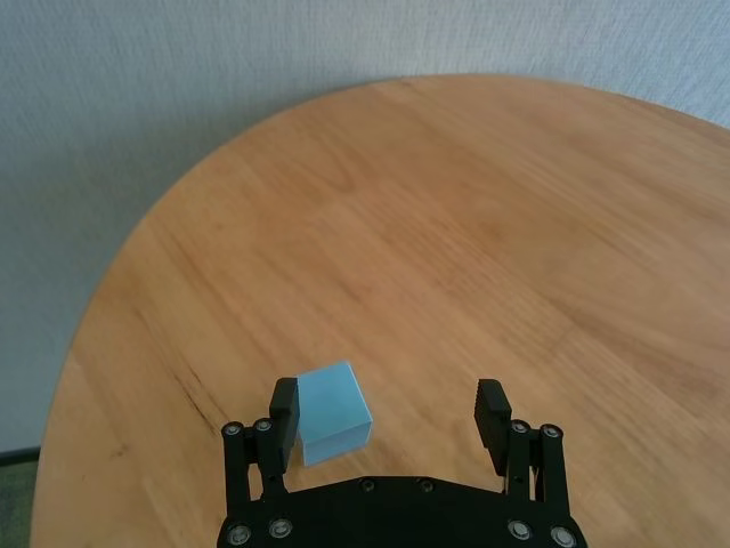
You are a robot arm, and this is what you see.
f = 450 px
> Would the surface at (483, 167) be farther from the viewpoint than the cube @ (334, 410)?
Yes
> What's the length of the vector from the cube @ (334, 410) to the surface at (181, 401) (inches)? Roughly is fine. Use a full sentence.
The real-world distance between the cube @ (334, 410) and the surface at (181, 401) is approximately 3 inches.
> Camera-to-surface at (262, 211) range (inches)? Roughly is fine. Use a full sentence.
In this image, the depth of the surface at (262, 211) is roughly 12 inches.
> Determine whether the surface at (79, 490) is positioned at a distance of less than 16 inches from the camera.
Yes
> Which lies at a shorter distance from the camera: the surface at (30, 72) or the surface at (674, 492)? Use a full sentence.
Of the surface at (30, 72) and the surface at (674, 492), the shallower in depth is the surface at (674, 492).
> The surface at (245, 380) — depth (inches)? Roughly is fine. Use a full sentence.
The estimated depth of the surface at (245, 380) from the camera is 9 inches.
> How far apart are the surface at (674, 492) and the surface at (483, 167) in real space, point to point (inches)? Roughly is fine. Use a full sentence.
distance from the surface at (674, 492) to the surface at (483, 167) is roughly 9 inches
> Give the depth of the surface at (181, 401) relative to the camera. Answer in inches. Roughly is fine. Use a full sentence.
From the lens, the surface at (181, 401) is about 8 inches away.
